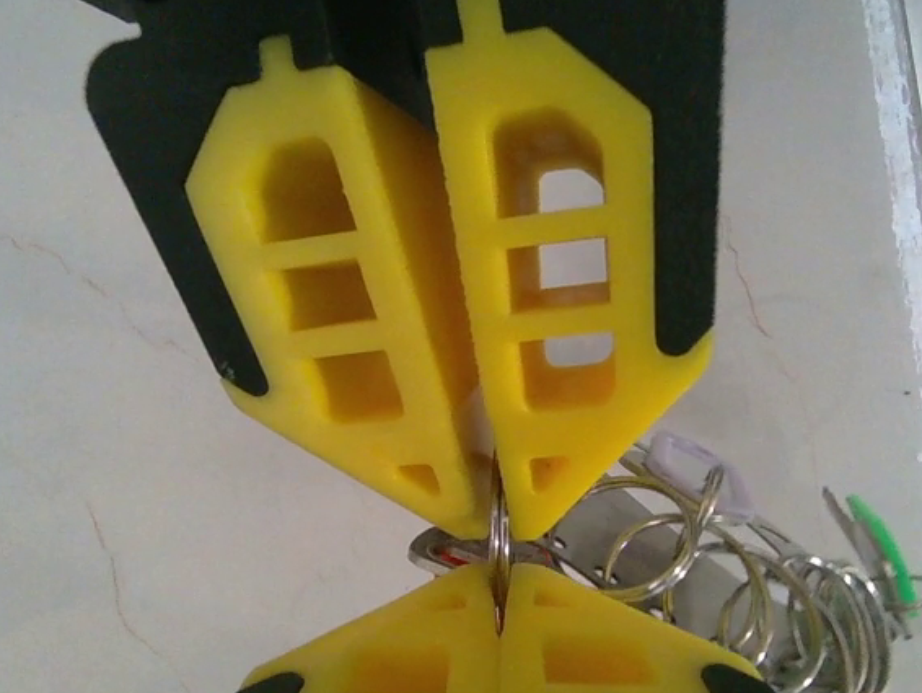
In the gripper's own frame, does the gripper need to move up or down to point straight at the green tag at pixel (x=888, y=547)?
Down

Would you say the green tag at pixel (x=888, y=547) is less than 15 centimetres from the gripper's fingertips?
No

